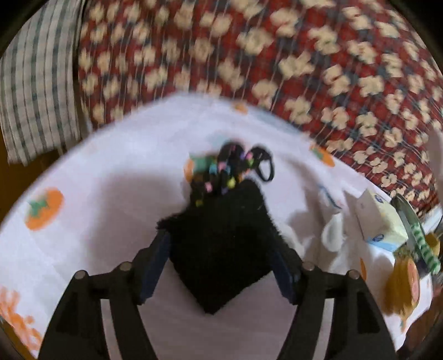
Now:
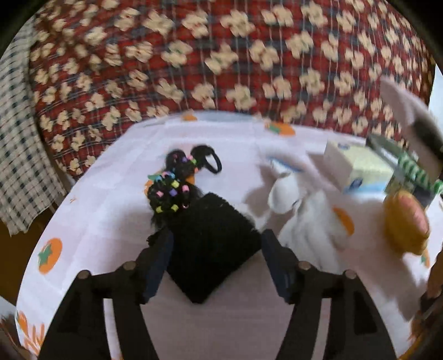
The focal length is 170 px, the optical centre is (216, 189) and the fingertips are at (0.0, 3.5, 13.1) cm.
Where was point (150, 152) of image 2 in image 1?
[196, 129]
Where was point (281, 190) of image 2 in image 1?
[337, 228]
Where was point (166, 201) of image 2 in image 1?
[211, 197]
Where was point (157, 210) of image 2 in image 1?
[197, 203]
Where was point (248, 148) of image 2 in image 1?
[293, 164]
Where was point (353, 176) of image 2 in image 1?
[379, 231]
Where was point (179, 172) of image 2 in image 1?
[234, 168]
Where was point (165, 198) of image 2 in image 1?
[213, 194]
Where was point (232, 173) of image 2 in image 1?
[279, 187]
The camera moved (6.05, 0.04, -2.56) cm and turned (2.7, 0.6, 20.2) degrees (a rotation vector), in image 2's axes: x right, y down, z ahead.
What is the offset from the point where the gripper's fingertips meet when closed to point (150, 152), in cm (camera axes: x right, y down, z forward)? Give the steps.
Match in image 1: (196, 129)
Lens distortion: too large to triangulate
Estimated depth ≈ 32.1 cm
Right of the camera ≈ -13.5 cm
Down from the camera ≈ -7.5 cm
From the fingertips = (right, down, depth) - fingertips = (-13.5, -7.5, 32.1) - (0.0, 3.5, 13.1) = (-13.5, -11.0, 19.0) cm
Is that point where the fingertips would close? no
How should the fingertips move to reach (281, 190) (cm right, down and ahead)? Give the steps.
Match in image 1: (337, 228)
Lens distortion: too large to triangulate
Estimated depth ≈ 16.6 cm
Right of the camera ≈ 6.7 cm
Down from the camera ≈ 0.1 cm
From the fingertips = (right, down, depth) - fingertips = (6.7, 0.1, 16.6) - (0.0, 3.5, 13.1) = (6.7, -3.4, 3.5) cm
Is that point where the fingertips would close? no
